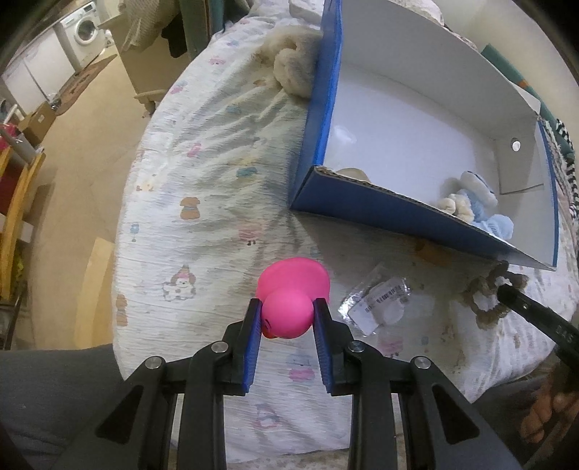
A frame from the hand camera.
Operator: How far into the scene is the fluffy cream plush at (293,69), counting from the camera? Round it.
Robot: around 8 inches
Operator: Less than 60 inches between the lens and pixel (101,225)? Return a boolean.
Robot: true
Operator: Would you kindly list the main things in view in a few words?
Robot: Open blue box, soft toys, clear plastic, pink round object, patterned cloth, washing machine, hand
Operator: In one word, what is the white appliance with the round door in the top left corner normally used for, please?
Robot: Washing
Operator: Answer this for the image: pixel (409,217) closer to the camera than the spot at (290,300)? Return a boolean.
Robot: false
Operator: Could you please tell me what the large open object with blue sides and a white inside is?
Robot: It is an open box.
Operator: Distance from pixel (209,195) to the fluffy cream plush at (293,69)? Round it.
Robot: around 7 inches
